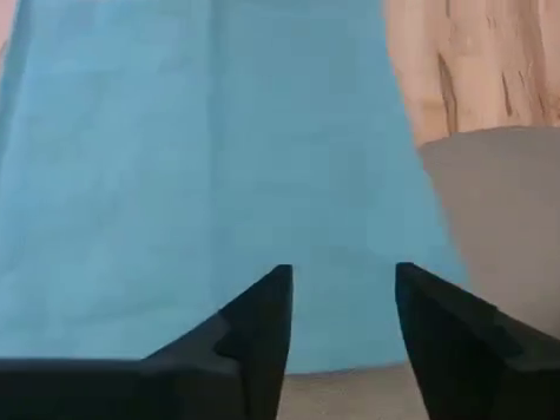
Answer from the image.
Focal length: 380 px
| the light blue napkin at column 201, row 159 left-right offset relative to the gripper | left: 7.4 centimeters |
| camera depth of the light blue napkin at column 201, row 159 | 21.7 centimeters |
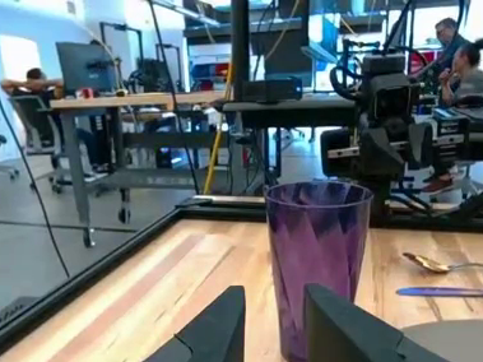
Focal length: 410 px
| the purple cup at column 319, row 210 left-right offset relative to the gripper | right: 5.0 centimeters |
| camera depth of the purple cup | 31.4 centimeters |
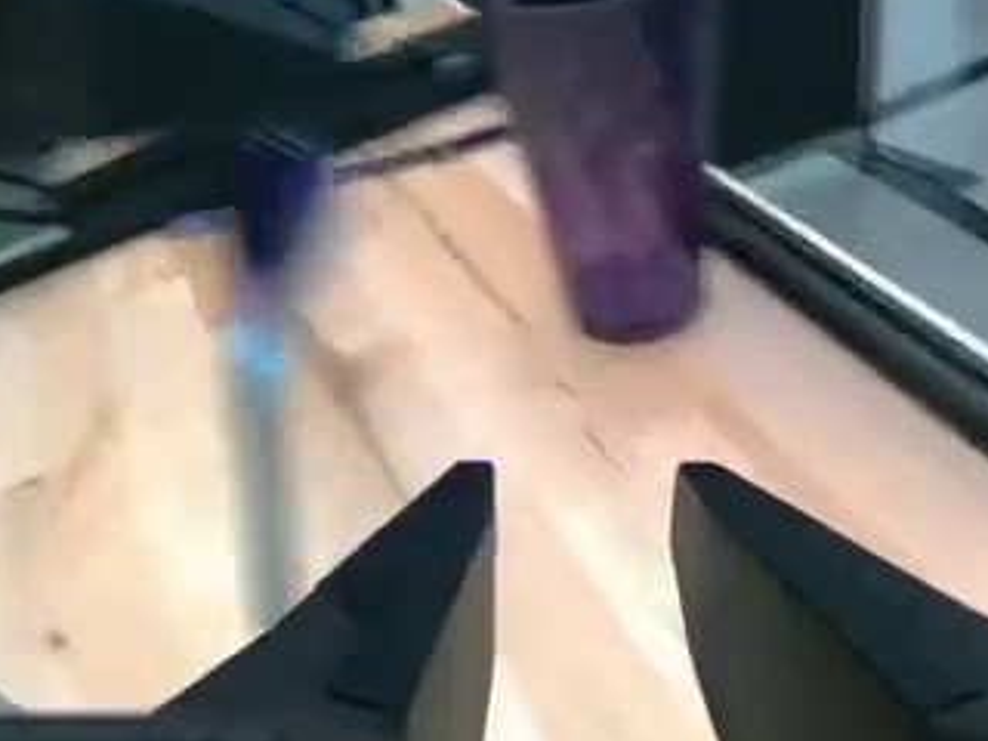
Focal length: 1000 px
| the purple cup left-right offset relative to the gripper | right: 4.1 centimeters |
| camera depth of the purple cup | 37.4 centimeters |
